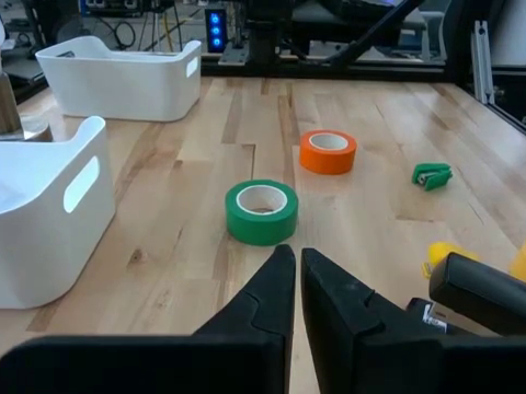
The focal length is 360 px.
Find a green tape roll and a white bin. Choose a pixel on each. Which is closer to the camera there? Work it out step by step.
Green tape roll: pixel (260, 200), depth ≈ 31.7 cm
White bin: pixel (0, 251), depth ≈ 19.4 cm
Comparison: 19.4 < 31.7
Answer: white bin
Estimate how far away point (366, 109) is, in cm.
54.4
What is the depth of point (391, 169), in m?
0.395
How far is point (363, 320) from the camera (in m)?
0.063
